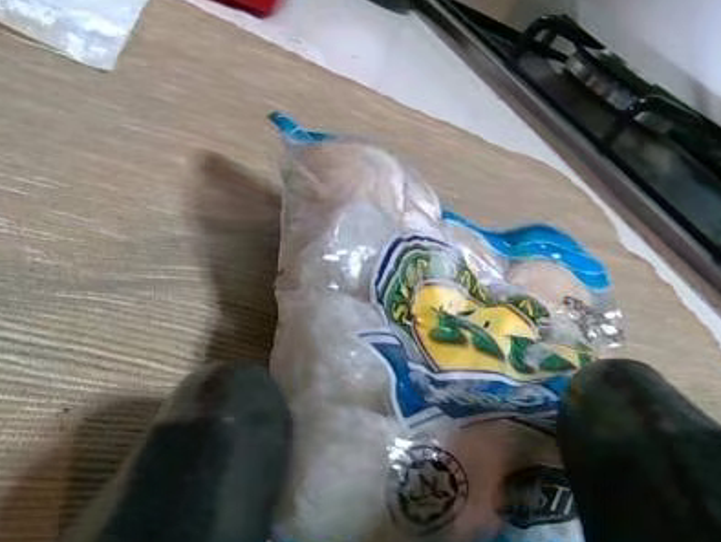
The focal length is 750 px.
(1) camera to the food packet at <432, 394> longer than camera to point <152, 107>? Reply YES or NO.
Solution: NO
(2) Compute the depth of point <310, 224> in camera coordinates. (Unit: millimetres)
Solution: 135
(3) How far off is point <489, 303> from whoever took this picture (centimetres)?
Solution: 14.5
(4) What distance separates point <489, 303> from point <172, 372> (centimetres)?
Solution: 6.2
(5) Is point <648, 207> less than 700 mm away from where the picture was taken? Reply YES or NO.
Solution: YES
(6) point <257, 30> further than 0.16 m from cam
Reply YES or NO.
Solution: YES
